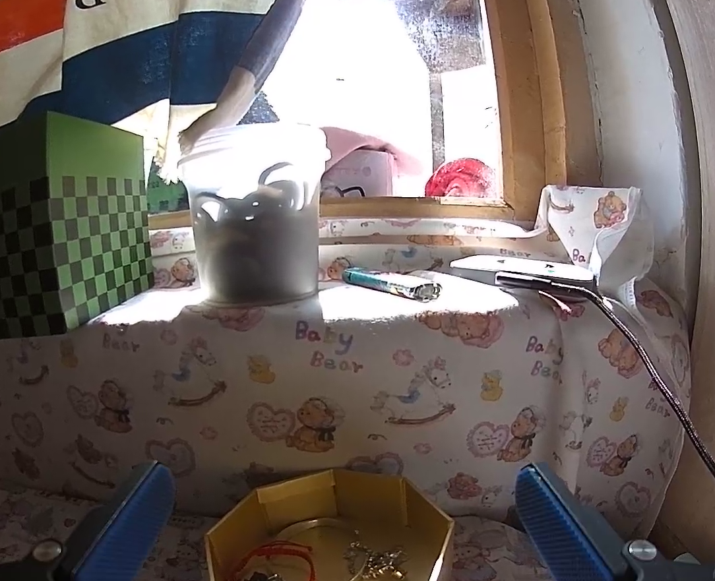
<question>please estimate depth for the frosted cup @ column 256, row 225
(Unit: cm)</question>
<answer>21.7 cm</answer>
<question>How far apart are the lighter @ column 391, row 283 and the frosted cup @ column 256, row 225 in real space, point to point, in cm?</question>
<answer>8.6 cm</answer>
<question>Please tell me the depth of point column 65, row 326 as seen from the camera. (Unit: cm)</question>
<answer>18.6 cm</answer>
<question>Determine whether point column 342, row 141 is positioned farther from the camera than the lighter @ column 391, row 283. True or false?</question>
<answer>True</answer>
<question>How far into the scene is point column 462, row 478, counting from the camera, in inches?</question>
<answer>9.1 in</answer>
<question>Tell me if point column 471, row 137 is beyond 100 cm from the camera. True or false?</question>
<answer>False</answer>
